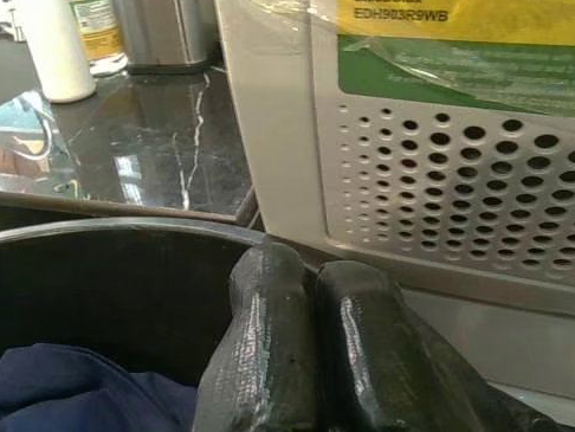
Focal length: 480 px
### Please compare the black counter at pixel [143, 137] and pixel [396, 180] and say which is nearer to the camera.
Pixel [396, 180]

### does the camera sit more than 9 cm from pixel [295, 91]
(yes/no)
Yes

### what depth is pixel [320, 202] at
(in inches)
~8.6 in

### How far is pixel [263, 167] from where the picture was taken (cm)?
~19.5 cm

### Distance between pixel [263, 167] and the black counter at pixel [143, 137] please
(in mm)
~381 mm

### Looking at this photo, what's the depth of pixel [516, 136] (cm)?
~18.3 cm

